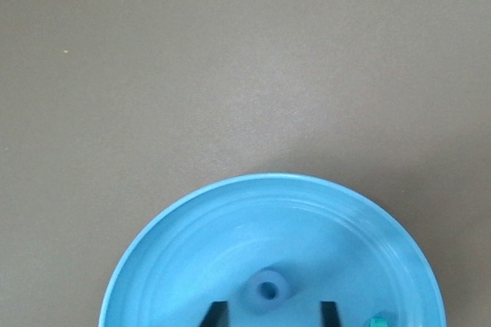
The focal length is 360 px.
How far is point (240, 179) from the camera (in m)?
0.189
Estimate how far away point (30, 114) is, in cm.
21.2
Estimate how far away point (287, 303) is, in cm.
21.9
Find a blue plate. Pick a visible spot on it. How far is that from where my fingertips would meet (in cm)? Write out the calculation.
Where the fingertips would meet: at (273, 320), depth: about 16.4 cm
Blue plate: at (272, 244), depth: about 21.7 cm
Ahead = object depth - fingertip depth = 21.7 - 16.4 = 5.3 cm
Right of the fingertips: about -0.3 cm
Down from the fingertips: about -2.7 cm
Total distance = sqrt(ahead^2 + right^2 + down^2) = sqrt(5.3^2 + (-0.3)^2 + (-2.7)^2) = 6.0 cm
